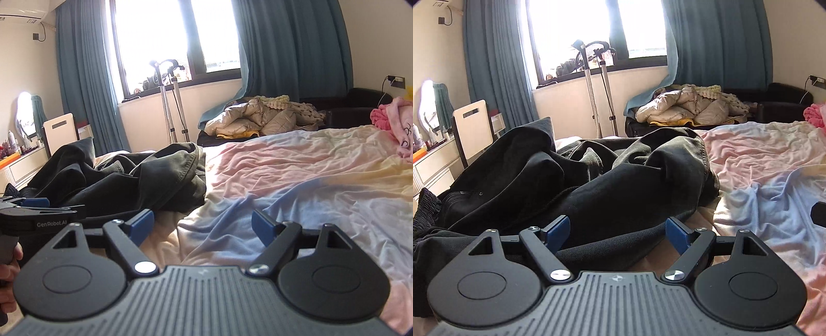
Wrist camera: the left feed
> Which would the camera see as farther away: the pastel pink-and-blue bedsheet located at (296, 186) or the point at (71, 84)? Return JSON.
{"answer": "point at (71, 84)"}
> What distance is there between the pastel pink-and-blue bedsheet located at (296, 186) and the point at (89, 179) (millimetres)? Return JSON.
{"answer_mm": 459}
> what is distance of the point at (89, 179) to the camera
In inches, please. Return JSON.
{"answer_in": 16.2}
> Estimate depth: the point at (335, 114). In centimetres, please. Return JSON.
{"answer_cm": 92.4}
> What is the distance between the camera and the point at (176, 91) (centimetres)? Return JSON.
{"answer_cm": 132.4}
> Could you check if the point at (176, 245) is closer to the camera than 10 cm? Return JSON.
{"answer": false}
